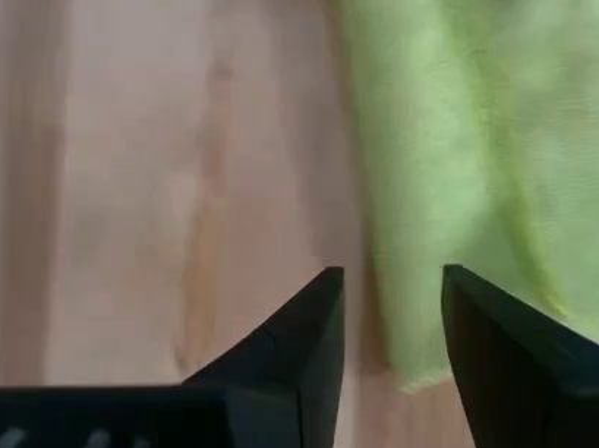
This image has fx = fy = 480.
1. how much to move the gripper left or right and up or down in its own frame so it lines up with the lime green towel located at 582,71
Shift 7.4 cm to the right and 4.1 cm up.
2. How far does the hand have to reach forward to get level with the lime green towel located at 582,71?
About 8.2 cm.
